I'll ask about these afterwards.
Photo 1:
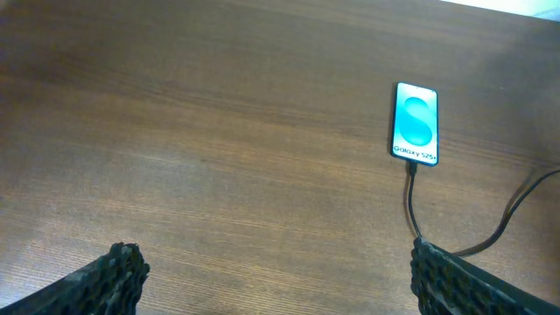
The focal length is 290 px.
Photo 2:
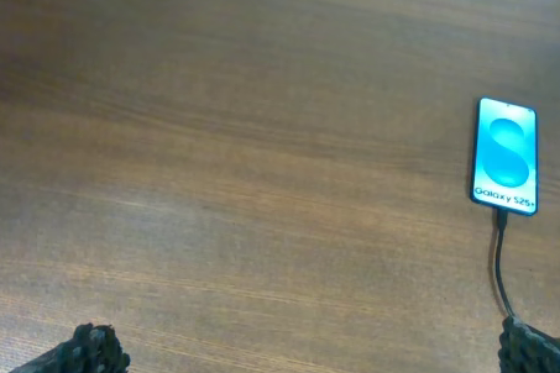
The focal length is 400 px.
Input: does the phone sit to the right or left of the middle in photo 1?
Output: Right.
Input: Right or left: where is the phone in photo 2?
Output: Right.
